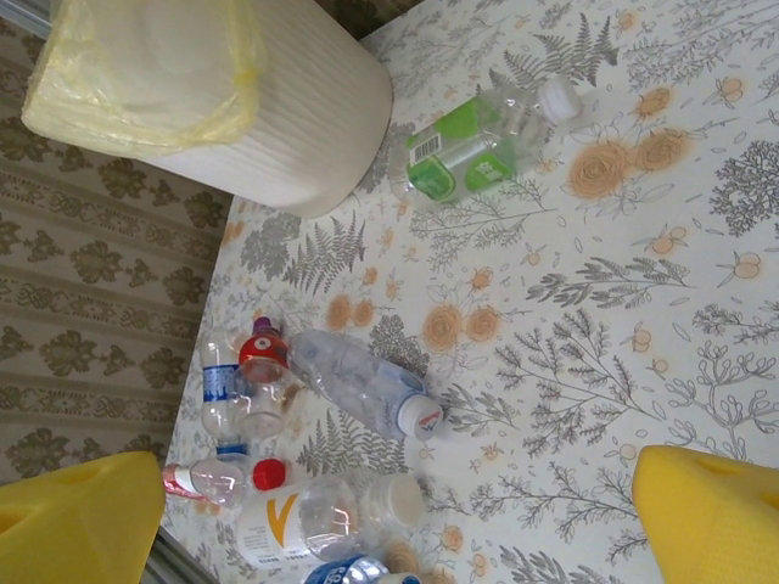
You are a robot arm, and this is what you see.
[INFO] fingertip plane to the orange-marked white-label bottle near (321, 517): 18.9 cm
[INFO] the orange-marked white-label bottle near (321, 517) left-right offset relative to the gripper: left 5.5 cm
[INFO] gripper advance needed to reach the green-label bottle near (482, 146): 29.8 cm
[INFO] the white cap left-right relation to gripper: right
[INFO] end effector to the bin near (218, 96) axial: 37.0 cm
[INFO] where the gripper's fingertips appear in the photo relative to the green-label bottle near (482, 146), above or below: below
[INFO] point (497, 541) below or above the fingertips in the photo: below
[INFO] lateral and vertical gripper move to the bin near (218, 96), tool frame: left 14.8 cm; up 5.2 cm
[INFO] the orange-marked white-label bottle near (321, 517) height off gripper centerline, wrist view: down 24.2 cm
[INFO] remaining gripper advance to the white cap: 20.9 cm
